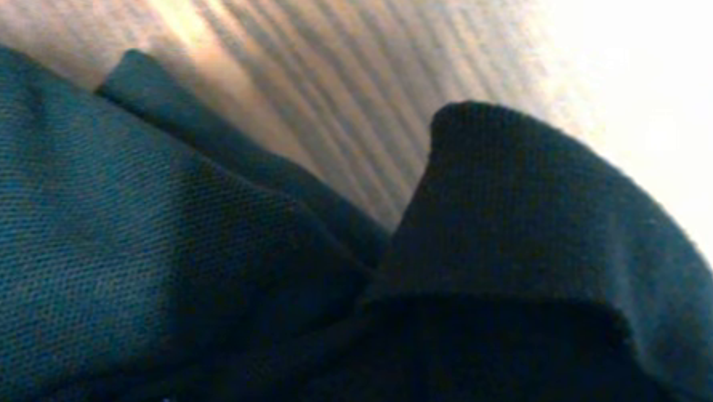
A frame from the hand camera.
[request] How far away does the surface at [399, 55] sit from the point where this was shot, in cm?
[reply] 16 cm
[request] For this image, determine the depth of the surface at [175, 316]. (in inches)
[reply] 4 in
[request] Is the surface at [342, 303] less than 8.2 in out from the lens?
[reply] Yep
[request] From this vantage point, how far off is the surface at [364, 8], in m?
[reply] 0.16 m
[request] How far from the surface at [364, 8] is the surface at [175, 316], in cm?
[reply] 10 cm
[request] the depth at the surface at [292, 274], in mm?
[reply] 115 mm
